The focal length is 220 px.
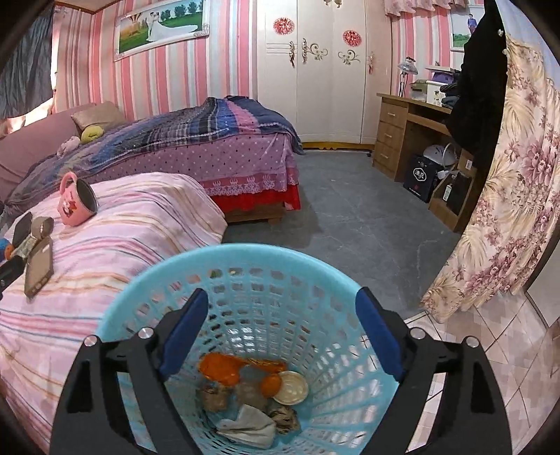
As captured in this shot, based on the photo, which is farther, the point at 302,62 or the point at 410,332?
the point at 302,62

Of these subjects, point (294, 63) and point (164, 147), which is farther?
point (294, 63)

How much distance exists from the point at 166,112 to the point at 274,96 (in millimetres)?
1451

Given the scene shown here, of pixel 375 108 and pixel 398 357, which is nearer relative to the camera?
pixel 398 357

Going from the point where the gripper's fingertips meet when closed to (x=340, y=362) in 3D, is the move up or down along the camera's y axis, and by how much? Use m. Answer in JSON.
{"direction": "down", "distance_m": 0.107}

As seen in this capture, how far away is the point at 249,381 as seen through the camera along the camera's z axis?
10.85 inches

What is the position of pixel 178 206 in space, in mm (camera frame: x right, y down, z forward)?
(-200, -45, 387)

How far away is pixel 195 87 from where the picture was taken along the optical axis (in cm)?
209.9

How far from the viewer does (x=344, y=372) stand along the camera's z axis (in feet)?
0.602

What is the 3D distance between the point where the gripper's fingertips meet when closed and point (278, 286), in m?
0.106

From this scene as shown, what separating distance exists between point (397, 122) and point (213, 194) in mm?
1543

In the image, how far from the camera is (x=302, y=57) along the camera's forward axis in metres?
1.645

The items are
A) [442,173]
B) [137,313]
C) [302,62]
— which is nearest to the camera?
[137,313]

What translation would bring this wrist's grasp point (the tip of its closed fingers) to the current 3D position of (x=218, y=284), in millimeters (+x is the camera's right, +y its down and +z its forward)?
(-71, 26, 104)

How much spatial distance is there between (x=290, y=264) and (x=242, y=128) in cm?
74.4

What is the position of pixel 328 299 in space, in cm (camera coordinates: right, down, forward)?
(4.6, 6.8, 20.0)

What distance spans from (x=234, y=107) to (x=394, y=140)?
1.315m

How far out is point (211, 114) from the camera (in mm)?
1059

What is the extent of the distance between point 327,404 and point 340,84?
8.227ft

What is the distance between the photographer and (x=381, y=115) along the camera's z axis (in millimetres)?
1612

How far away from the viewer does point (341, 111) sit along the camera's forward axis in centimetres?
205.7

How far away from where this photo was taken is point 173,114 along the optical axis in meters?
1.413

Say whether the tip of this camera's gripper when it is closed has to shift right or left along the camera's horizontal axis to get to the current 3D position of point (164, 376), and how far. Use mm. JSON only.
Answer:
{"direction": "left", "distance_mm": 42}

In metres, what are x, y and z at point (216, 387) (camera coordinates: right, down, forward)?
(-0.101, 0.248, 0.261)

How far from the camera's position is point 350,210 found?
124.2cm

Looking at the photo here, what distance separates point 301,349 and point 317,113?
7.532ft

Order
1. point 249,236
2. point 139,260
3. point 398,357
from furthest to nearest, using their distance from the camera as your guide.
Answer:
point 249,236 > point 139,260 > point 398,357
